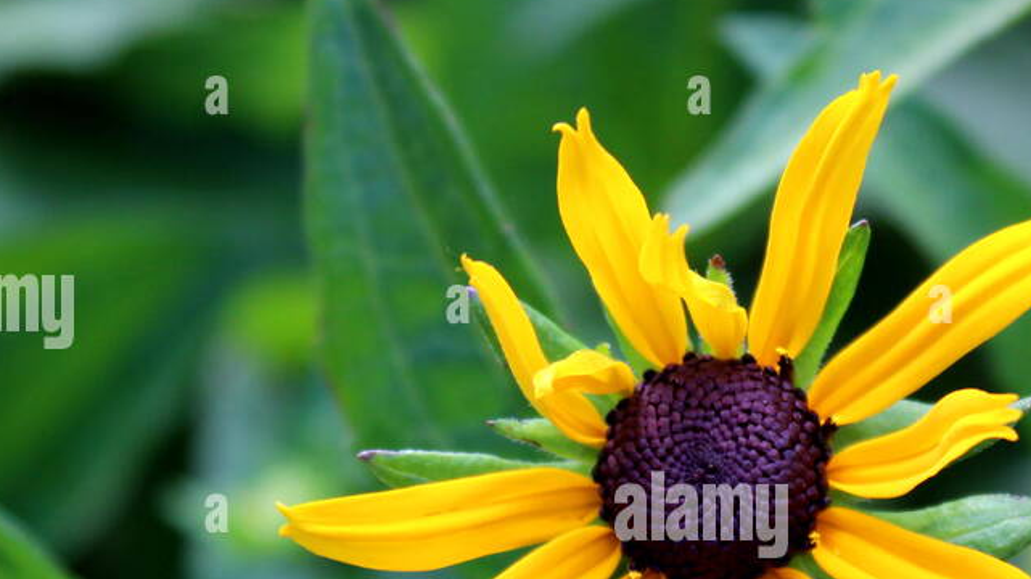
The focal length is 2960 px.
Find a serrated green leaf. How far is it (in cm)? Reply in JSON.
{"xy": [390, 205], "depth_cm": 21.4}
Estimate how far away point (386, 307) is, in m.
0.218
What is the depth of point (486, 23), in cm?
33.2
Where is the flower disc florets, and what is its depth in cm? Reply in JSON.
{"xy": [714, 470], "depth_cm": 19.3}
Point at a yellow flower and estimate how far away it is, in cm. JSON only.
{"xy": [740, 488], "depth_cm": 19.2}
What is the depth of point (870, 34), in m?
0.215
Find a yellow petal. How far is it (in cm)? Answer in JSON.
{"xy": [447, 518], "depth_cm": 19.1}
